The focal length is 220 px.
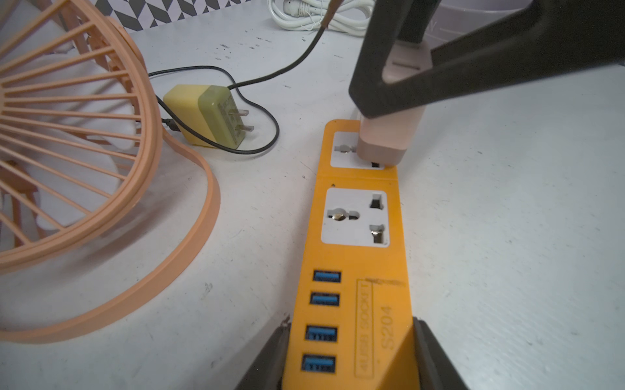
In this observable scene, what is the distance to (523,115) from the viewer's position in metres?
0.215

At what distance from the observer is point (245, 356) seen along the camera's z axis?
0.110 m

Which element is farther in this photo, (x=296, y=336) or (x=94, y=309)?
(x=94, y=309)

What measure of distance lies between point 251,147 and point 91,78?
0.106 metres

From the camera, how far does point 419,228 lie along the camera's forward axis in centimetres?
14.9

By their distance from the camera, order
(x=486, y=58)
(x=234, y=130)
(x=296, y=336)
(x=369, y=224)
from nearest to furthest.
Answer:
(x=486, y=58), (x=296, y=336), (x=369, y=224), (x=234, y=130)

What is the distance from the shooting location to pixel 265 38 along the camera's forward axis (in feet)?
1.180

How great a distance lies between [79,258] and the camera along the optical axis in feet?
0.482

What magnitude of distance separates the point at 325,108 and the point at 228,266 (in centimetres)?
17.3

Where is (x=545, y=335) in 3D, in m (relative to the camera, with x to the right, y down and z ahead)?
(0.118, 0.066, 0.112)

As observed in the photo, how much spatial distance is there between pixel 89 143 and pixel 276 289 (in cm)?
13.4

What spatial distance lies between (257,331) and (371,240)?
3.00 inches

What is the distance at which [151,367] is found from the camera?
0.358 feet

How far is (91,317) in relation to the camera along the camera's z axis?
11.4cm

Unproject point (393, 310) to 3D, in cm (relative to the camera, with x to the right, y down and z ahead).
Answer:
(3.2, 4.4, 9.2)

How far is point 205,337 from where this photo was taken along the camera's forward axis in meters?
0.116

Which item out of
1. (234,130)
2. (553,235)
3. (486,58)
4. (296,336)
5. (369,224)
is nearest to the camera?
(486,58)

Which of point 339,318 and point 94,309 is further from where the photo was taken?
point 94,309

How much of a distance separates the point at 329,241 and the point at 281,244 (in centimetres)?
4.6

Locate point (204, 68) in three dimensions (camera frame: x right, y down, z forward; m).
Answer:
(-0.159, -0.171, 0.304)

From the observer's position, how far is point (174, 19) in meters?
0.441

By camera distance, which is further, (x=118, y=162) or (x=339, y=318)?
(x=118, y=162)

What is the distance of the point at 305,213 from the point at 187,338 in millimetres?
95
